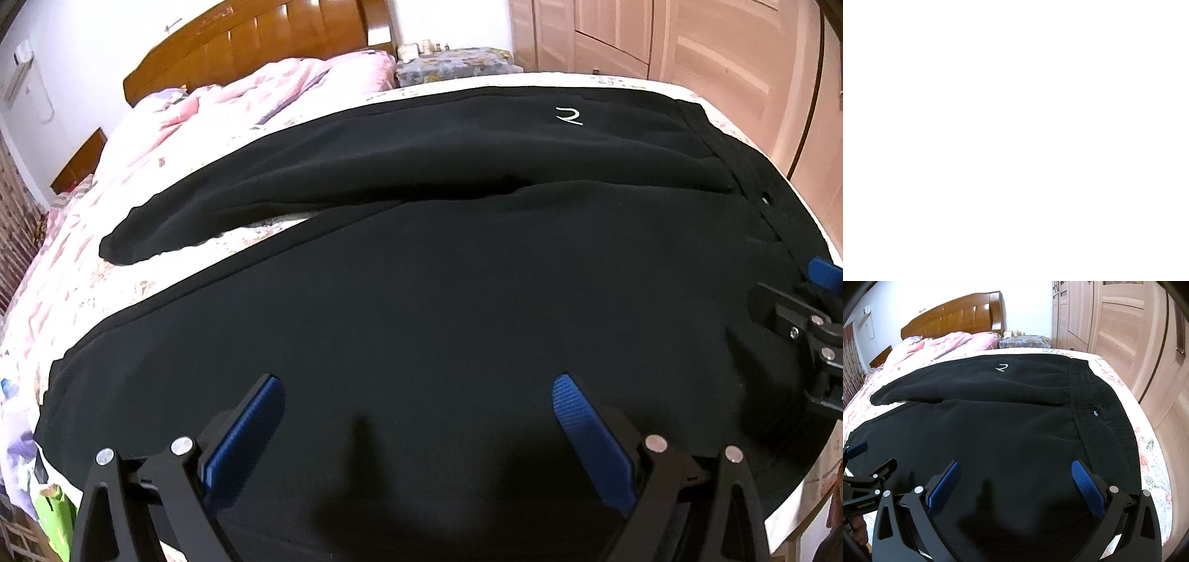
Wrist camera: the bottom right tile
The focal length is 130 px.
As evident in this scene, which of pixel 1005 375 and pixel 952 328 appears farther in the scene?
pixel 952 328

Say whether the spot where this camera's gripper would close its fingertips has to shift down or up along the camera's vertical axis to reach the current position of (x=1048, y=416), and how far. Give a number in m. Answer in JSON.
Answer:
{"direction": "up", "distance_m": 0.046}

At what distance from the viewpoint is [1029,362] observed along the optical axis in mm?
297

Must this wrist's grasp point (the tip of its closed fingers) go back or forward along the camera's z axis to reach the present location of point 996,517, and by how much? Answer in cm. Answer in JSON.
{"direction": "back", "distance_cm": 2.8}

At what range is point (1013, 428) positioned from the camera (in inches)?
6.45

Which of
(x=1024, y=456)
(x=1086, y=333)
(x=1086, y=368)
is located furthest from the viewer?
(x=1086, y=333)

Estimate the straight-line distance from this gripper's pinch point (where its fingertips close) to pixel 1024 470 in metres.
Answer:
0.014

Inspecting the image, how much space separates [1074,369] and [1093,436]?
0.587 ft

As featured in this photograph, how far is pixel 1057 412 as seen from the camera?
6.98 inches

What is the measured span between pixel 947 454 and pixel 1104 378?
372 mm

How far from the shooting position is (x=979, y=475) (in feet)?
0.428

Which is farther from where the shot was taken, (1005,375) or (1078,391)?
(1005,375)

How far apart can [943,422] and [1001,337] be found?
5.067ft

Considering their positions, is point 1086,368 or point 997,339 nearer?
point 1086,368

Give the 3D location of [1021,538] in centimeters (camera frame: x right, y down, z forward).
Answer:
(0.4, 10.5, 8.8)

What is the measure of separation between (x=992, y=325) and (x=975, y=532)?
1.780 m

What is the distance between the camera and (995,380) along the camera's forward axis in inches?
8.51

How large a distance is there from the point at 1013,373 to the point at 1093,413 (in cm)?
17.8

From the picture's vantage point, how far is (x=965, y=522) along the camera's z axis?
0.321 feet

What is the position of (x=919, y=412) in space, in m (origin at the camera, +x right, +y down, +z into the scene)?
(-0.192, -0.022, 0.209)

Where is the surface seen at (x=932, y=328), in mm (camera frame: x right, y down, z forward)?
(-1200, -1341, 1220)

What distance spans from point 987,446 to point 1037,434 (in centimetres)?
6.1

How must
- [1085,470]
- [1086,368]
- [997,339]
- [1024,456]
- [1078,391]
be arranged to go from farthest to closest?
[997,339] → [1086,368] → [1078,391] → [1024,456] → [1085,470]

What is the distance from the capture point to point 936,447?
0.156 meters

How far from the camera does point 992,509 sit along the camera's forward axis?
10.7 centimetres

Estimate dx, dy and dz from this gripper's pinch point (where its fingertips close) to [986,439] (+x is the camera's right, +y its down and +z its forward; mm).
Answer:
(-37, -17, 28)

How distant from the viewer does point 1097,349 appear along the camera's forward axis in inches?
16.30
